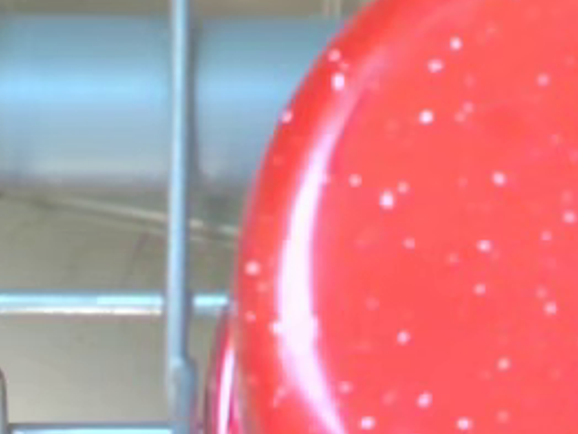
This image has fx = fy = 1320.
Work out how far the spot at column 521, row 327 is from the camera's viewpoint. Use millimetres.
111mm.
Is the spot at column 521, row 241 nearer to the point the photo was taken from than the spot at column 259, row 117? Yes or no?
Yes.
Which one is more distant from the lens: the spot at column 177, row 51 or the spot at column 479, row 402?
The spot at column 177, row 51.
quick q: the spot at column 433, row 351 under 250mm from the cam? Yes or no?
Yes.
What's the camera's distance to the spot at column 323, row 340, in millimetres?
110mm.
